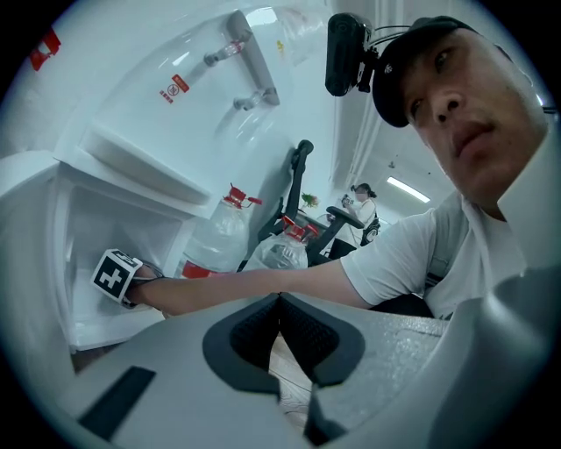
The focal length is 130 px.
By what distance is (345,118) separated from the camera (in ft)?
6.027

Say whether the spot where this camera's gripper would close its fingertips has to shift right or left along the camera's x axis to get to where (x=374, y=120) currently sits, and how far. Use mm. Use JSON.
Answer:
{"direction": "right", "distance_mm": 1707}

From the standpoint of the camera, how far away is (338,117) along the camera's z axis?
1645 millimetres

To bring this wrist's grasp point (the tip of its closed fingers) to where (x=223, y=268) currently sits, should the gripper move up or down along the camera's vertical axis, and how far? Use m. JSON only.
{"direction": "down", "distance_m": 0.092}

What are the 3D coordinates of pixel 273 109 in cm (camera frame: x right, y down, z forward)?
(-1.8, -31.5, 29.1)

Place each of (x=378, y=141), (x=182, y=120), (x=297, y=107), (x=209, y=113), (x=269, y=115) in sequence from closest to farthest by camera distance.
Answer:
(x=182, y=120)
(x=209, y=113)
(x=269, y=115)
(x=297, y=107)
(x=378, y=141)

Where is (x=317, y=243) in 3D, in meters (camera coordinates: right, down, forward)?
(0.214, 0.106, 0.743)

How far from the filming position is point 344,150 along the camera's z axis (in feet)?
8.895

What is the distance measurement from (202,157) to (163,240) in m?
0.215

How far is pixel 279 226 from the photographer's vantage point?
0.740m

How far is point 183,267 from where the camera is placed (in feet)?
1.117

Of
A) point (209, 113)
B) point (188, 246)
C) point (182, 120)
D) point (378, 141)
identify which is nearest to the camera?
point (182, 120)

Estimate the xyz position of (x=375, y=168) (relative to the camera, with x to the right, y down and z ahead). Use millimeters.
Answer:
(2483, -1475, 2880)

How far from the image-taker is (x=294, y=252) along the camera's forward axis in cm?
52.4

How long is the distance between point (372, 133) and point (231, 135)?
304.0cm

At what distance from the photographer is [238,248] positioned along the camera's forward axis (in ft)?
1.439

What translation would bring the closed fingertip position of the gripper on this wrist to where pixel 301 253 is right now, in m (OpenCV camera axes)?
(0.077, 0.068, 0.433)

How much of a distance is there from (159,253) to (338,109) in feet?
8.069

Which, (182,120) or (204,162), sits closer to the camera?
(182,120)

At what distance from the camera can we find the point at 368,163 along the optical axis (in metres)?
2.870

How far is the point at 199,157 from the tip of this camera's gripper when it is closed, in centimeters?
27.3

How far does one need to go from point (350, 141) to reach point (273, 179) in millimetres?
2642

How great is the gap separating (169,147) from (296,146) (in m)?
1.055

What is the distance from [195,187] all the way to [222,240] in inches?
8.71

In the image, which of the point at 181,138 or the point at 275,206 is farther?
the point at 275,206

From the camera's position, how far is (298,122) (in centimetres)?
87.1

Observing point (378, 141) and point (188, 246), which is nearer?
point (188, 246)
